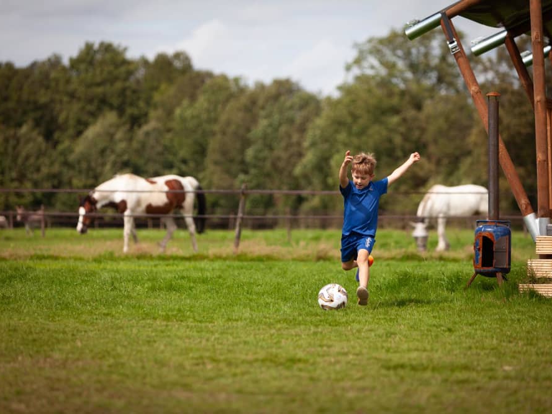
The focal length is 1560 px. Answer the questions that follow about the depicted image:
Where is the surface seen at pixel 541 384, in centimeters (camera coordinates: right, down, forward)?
(158, 106, 928)

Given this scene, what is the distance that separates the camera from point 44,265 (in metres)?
25.9

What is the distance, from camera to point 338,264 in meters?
27.5

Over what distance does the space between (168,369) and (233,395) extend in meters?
1.33

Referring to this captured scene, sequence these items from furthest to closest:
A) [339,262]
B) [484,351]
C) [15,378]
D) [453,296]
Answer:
[339,262]
[453,296]
[484,351]
[15,378]

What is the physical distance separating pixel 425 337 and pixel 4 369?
3858mm

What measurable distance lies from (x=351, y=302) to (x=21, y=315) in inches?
149

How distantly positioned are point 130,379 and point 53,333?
3.29 meters

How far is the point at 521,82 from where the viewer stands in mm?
21860

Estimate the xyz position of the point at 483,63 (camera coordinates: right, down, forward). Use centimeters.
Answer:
(1041, -723, 7816)

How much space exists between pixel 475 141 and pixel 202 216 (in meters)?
42.0

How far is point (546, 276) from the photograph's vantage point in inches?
673

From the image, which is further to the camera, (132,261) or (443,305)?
(132,261)

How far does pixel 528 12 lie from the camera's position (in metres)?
21.3

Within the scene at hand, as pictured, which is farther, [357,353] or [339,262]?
[339,262]

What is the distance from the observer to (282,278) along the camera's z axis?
21.2 metres

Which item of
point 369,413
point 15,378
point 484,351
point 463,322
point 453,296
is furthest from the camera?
point 453,296

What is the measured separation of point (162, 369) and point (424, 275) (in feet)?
34.9

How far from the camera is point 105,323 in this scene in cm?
1368

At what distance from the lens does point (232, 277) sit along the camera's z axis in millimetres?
20947

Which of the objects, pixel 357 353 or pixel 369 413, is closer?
pixel 369 413

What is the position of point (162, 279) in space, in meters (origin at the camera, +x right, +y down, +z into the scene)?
(-1.46, 0.94, 20.08)

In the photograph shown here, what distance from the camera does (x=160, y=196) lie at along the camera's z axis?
131 feet
